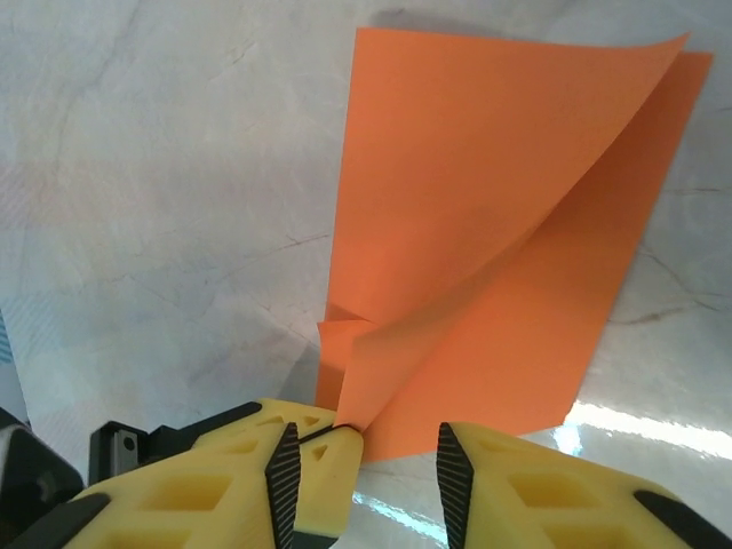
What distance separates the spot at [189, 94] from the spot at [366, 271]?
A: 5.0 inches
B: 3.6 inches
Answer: A
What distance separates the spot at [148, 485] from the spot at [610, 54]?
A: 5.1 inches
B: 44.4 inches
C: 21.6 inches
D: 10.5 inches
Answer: A
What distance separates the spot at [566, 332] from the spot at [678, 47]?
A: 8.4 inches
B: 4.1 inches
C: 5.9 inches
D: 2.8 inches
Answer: D
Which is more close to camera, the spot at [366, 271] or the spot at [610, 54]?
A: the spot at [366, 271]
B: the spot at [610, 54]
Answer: B
